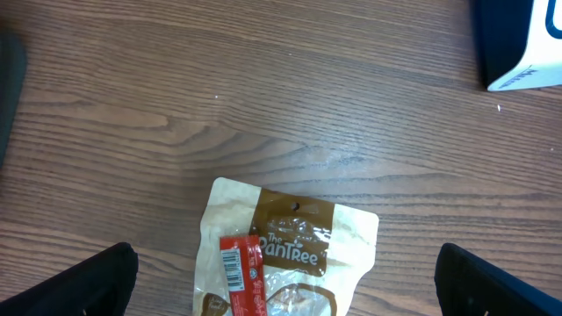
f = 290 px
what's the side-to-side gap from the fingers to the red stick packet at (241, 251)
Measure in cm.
3.2 to the left
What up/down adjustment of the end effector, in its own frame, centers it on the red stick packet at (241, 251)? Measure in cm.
9.7 down
